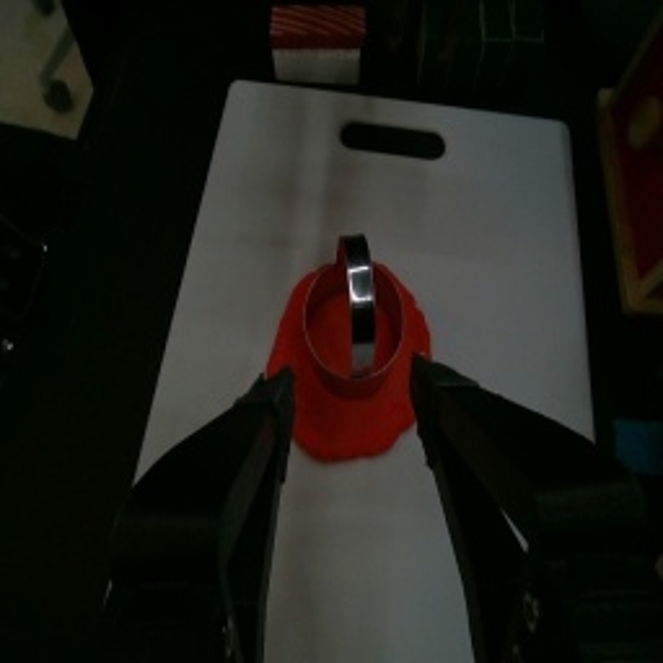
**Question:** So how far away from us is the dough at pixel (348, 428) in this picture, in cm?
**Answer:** 24.3 centimetres.

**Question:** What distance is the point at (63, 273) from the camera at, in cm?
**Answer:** 28.3 centimetres.

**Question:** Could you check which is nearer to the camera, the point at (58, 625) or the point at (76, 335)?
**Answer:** The point at (58, 625).

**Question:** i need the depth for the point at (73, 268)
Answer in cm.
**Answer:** 28.4 centimetres.

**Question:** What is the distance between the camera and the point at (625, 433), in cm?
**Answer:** 24.9 centimetres.

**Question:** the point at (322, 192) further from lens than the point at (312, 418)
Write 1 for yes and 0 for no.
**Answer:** 1

